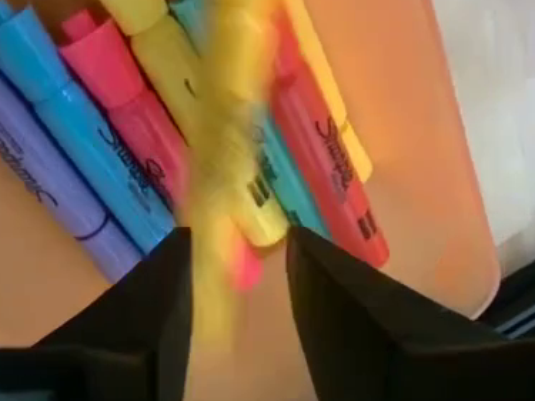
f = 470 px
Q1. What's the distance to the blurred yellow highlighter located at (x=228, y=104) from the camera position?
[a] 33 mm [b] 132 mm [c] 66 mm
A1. b

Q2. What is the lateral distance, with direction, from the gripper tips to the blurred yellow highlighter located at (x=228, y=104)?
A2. left 4 mm

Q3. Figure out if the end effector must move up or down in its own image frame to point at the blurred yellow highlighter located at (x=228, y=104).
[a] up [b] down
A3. a

